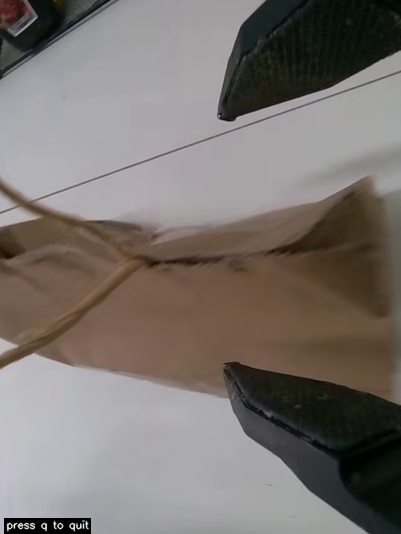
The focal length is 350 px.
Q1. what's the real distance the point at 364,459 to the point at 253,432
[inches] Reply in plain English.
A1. 0.9 inches

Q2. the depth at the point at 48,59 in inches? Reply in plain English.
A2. The camera is 16.3 inches from the point at 48,59.

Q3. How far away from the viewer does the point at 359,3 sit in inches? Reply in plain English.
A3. The point at 359,3 sits about 2.4 inches away.

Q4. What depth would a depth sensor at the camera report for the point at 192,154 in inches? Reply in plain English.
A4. Roughly 10.4 inches.

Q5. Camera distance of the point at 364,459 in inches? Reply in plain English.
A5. 2.2 inches or so.

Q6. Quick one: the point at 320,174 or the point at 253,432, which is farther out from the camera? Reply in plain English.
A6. The point at 320,174, it's more distant.

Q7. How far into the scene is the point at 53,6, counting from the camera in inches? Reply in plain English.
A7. Close to 15.7 inches.

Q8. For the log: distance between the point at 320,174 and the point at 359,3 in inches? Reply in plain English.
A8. They're about 6.0 inches apart.

